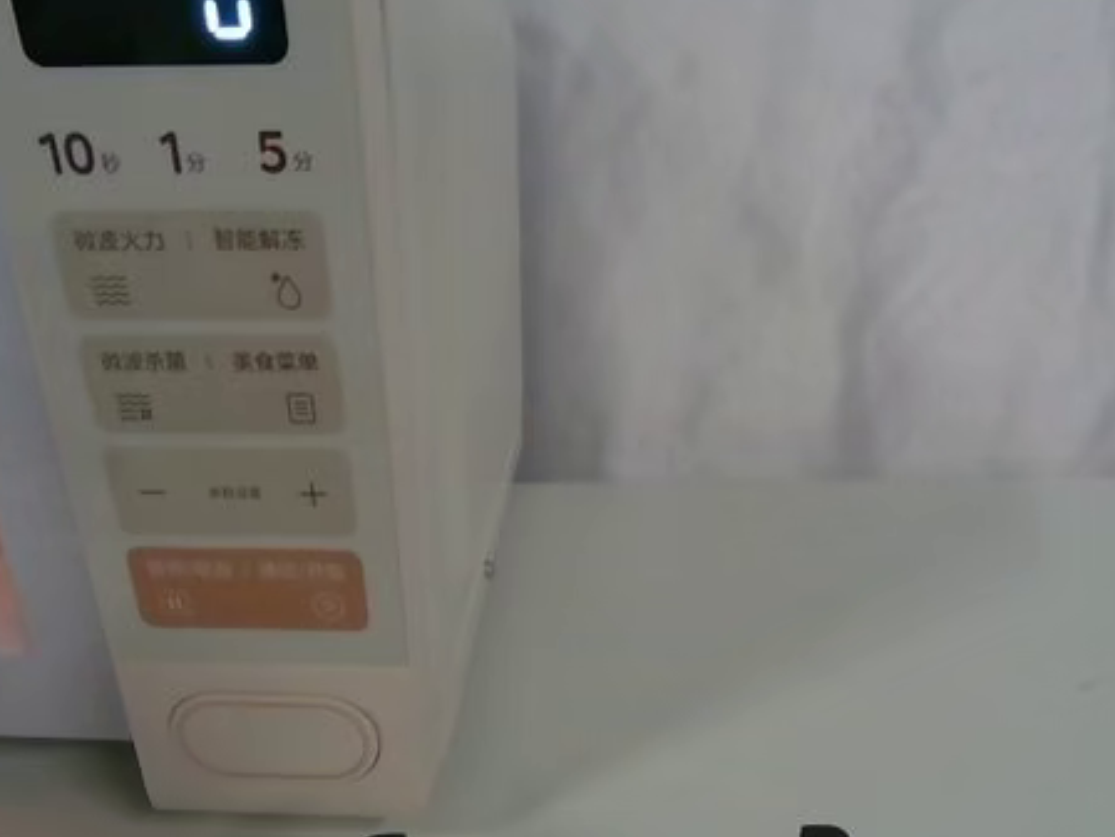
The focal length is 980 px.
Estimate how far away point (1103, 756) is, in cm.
31.9
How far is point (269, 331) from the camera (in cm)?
21.2
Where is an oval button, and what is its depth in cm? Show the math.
Location: (276, 743)
Edge pixels: (174, 733), (377, 743)
Size in the image = √((377 - 174)² + (743 - 733)²) = 203 px
Real size ≈ 5.6 cm
Depth = focal length × real size / size in the image = 980 × 5.6 / 203 = 27.0 cm
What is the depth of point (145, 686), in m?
0.258
